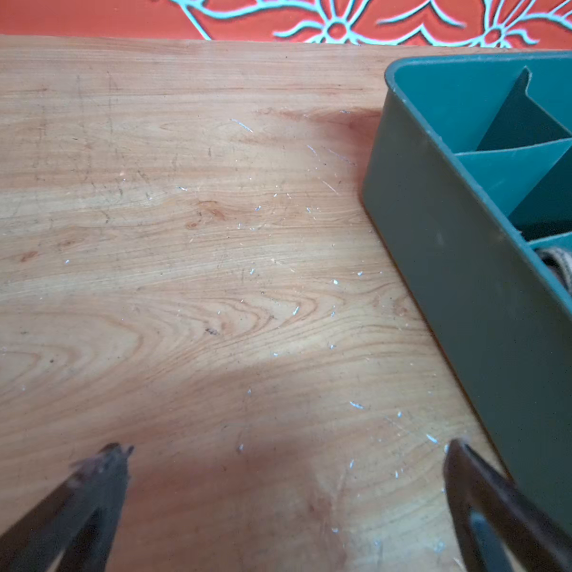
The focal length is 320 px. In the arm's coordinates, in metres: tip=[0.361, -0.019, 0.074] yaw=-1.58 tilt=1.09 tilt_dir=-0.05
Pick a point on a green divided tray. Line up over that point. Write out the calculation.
Green divided tray: pixel (571, 149)
Where the gripper would land: (268, 482)
Gap right in the image: about 0.189 m
Gap up in the image: about 0.166 m
Image right, in the arm's axes = (cos(yaw), sin(yaw)) = (cos(-1.58), sin(-1.58)) = (-0.009, -1.000)
Image up, in the arm's axes = (-sin(yaw), cos(yaw)) = (1.000, -0.009)
Move = gap right * image right + gap up * image up = 0.189 * (-0.009, -1.000) + 0.166 * (1.000, -0.009) = (0.164, -0.190) m
Goal = tip + move = (0.361, -0.019) + (0.164, -0.190) = (0.525, -0.209) m
Distance to move = sqrt(0.164^2 + (-0.190)^2) = 0.251 m
Lined up before moving (within 0.02 m)? 0.251 >= 0.02, so no
